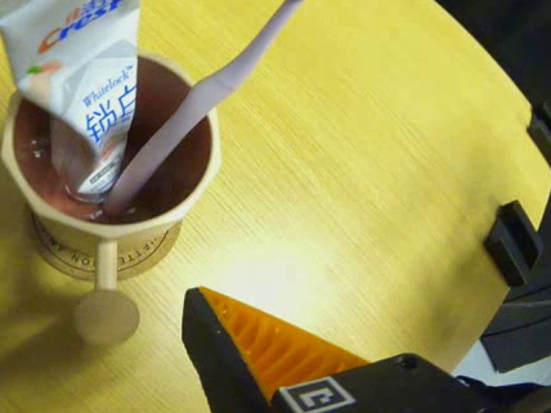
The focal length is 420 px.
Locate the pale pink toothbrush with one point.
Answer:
(229, 77)

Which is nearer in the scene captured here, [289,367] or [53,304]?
[289,367]

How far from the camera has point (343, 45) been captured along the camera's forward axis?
1.173ft

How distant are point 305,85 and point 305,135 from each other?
0.163ft

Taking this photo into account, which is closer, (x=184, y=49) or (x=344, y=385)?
(x=344, y=385)

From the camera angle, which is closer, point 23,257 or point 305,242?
point 23,257

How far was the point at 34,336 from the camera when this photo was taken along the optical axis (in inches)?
7.69

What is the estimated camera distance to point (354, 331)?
285 mm

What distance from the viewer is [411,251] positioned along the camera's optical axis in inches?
12.72

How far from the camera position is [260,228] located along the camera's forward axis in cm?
26.7

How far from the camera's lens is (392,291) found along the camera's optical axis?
308 millimetres

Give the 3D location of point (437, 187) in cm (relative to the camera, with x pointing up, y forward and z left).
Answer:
(1.0, 35.0, -14.7)

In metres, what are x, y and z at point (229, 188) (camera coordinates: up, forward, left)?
(0.013, 0.264, 0.029)

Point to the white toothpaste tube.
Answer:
(84, 45)

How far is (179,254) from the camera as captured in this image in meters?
0.240

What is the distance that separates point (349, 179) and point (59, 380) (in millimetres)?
241

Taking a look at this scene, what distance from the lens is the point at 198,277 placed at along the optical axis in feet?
0.795

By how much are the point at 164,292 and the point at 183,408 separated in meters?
0.088

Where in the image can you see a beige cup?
(110, 193)

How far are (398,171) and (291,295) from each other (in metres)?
0.141

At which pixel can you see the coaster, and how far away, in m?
[161,251], 0.236 m
